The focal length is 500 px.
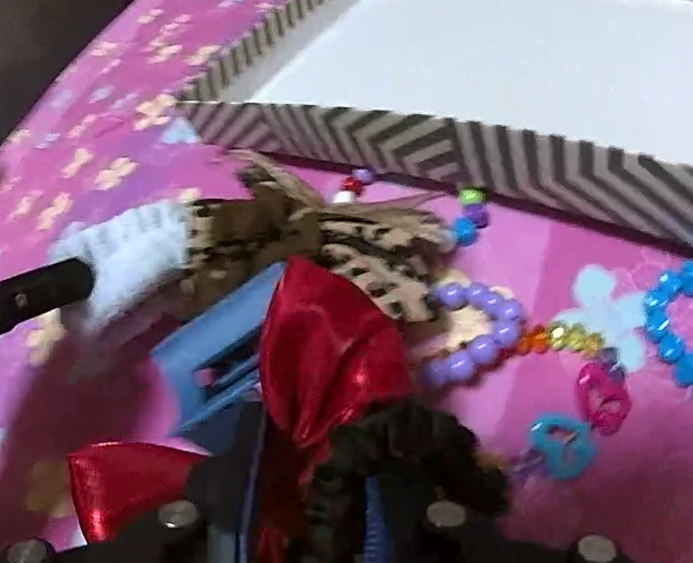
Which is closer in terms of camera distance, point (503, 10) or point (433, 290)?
point (433, 290)

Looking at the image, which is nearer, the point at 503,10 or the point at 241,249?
the point at 241,249

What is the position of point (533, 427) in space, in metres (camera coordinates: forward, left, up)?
(0.143, -0.059, -0.045)

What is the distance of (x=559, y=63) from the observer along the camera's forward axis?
236 millimetres

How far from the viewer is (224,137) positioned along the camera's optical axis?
274 millimetres

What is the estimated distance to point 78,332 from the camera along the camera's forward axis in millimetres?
204

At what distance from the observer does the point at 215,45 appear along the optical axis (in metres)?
0.450

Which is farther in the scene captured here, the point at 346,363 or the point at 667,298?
the point at 667,298

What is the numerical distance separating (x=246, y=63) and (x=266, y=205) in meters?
0.157

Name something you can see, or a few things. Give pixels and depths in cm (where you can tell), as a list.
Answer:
- purple bead string (476, 333)
- black scrunchie (349, 473): 10.0 cm

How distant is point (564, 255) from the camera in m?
0.177

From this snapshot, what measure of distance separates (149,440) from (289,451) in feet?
0.373

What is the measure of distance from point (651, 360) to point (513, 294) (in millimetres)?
57

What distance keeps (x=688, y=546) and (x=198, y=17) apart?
0.655 meters

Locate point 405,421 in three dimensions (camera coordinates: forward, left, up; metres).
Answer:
(0.111, -0.014, -0.032)

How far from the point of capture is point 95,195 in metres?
0.356

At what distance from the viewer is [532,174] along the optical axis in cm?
16.8

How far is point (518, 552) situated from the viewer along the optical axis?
7.1 cm
